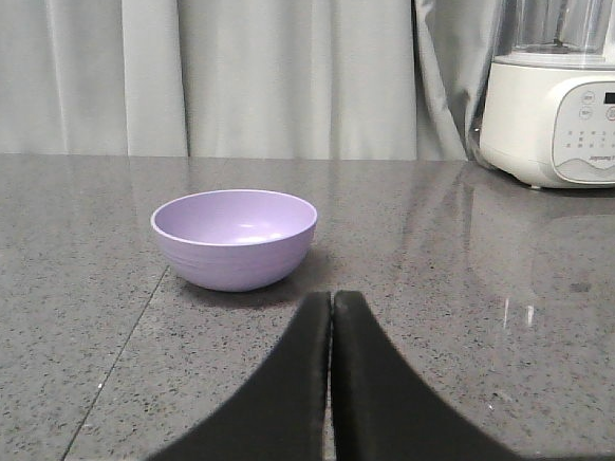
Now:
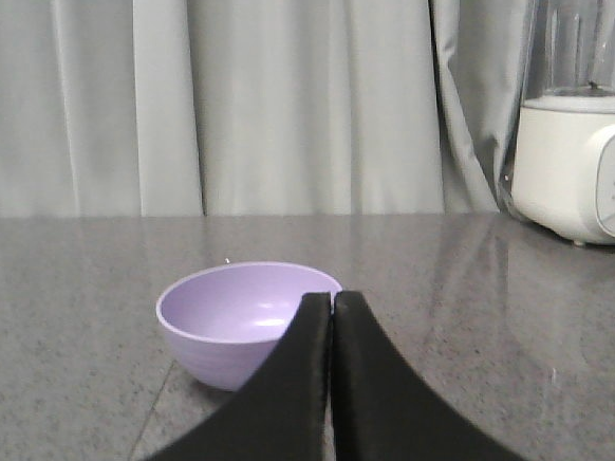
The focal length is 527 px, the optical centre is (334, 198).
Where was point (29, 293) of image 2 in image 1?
[26, 216]
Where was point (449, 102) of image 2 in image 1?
[425, 55]
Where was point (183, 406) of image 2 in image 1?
[174, 302]
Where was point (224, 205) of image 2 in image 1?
[208, 147]
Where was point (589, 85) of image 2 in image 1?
[554, 42]
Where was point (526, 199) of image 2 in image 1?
[491, 147]
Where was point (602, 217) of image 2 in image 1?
[557, 163]
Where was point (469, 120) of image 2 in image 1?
[444, 73]
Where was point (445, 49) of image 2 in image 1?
[424, 4]
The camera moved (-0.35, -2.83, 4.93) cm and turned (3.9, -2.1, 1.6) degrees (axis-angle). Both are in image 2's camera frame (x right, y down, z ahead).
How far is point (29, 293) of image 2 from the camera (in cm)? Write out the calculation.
Same point in image 1: (26, 216)
Lens distortion: small
With the camera's turn undone = (26, 216) rotated by (-3.9, 2.1, -1.6) degrees = (51, 260)
Parallax in y = 260 - 293 = -33 px
Pixels from centre = 260 - 198 = 62 px
Depth = (focal length * move down - pixels from centre * move ahead) / parallax = (527 * (-2.83) - 62 * 4.93) / (-33) = (-1491.41 - 305.66) / (-33) = -1797.07 / (-33) = 54.5 cm
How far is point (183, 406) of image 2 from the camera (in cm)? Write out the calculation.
Same point in image 1: (174, 302)
Lens distortion: small
With the camera's turn undone = (174, 302) rotated by (-3.9, 2.1, -1.6) degrees = (196, 343)
Parallax in y = 343 - 406 = -63 px
Pixels from centre = 343 - 198 = 145 px
Depth = (focal length * move down - pixels from centre * move ahead) / parallax = (527 * (-2.83) - 145 * 4.93) / (-63) = (-1491.41 - 714.85) / (-63) = -2206.26 / (-63) = 35.0 cm
